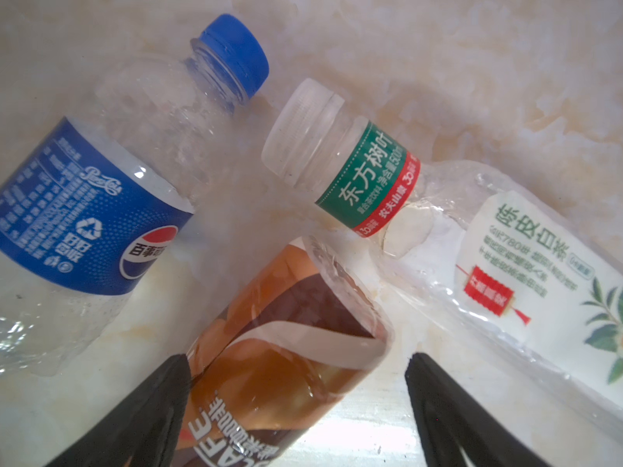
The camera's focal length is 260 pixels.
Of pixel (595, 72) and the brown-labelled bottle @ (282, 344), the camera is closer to the brown-labelled bottle @ (282, 344).
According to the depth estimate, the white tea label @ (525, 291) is 10 cm from the camera.
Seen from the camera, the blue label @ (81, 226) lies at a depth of 8 cm.
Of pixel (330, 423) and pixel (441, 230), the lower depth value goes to pixel (441, 230).
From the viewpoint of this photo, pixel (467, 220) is 10 cm away.
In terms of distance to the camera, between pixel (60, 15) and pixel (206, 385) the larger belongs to pixel (60, 15).
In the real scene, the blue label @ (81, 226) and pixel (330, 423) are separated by 16 cm, point to point.
